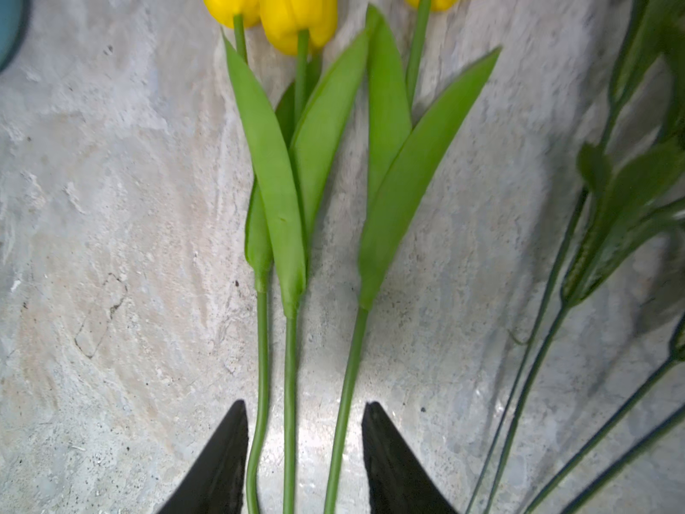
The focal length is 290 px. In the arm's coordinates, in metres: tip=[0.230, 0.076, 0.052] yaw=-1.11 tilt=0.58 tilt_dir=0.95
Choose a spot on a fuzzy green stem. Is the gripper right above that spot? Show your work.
Fuzzy green stem: pixel (355, 352)
Spot straight below the gripper: (332, 368)
Error right in the image ~ 0.012 m
Error up in the image ~ 0.008 m
Image right, in the arm's axes = (cos(yaw), sin(yaw)) = (cos(-1.11), sin(-1.11)) = (0.445, -0.896)
Image up, in the arm's axes = (-sin(yaw), cos(yaw)) = (0.896, 0.445)
Move = error right * image right + error up * image up = 0.012 * (0.445, -0.896) + 0.008 * (0.896, 0.445) = (0.013, -0.007) m
Target = tip + move = (0.230, 0.076) + (0.013, -0.007) = (0.243, 0.069) m
Distance to move = sqrt(0.013**2 + (-0.007)**2) = 0.015 m
Lined up (within 0.02 m)? 0.015 < 0.02, so yes
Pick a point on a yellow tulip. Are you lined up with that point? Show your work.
Yellow tulip: pixel (287, 16)
Spot straight below the gripper: (332, 368)
Error right in the image ~ -0.017 m
Error up in the image ~ 0.151 m
Image right, in the arm's axes = (cos(yaw), sin(yaw)) = (cos(-1.11), sin(-1.11)) = (0.445, -0.896)
Image up, in the arm's axes = (-sin(yaw), cos(yaw)) = (0.896, 0.445)
Move = error right * image right + error up * image up = -0.017 * (0.445, -0.896) + 0.151 * (0.896, 0.445) = (0.128, 0.082) m
Target = tip + move = (0.230, 0.076) + (0.128, 0.082) = (0.358, 0.158) m
Distance to move = sqrt(0.128**2 + 0.082**2) = 0.152 m
Lined up (within 0.02 m)? 0.152 >= 0.02, so no
